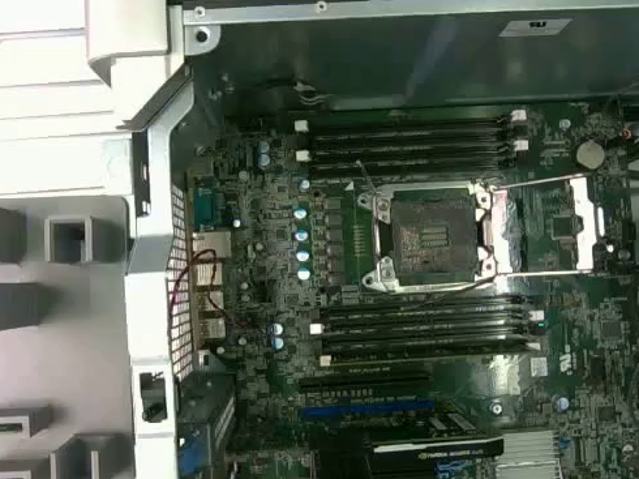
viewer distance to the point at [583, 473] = 357 millimetres
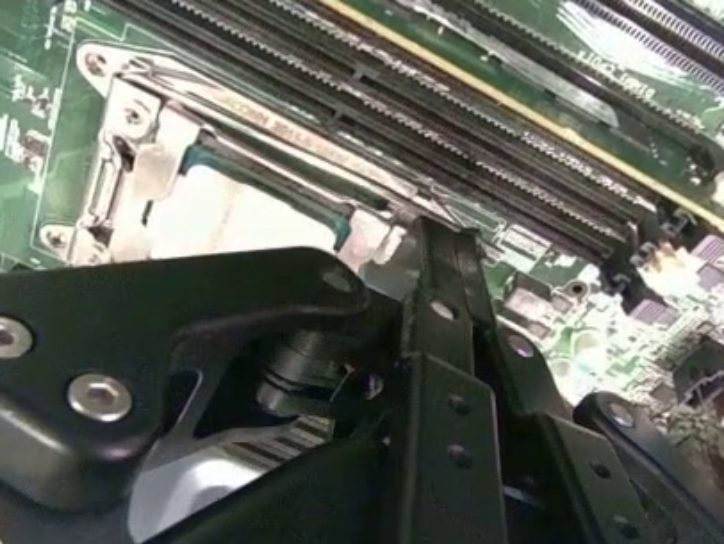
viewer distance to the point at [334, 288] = 113 millimetres
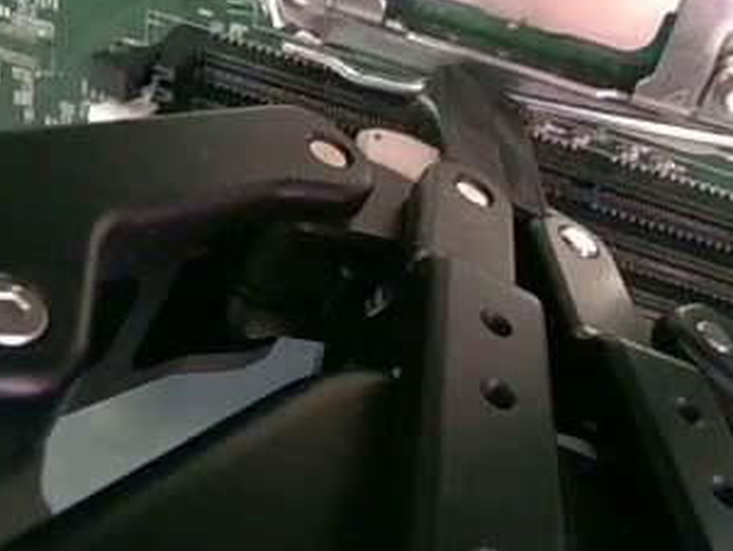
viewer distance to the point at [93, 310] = 79 millimetres
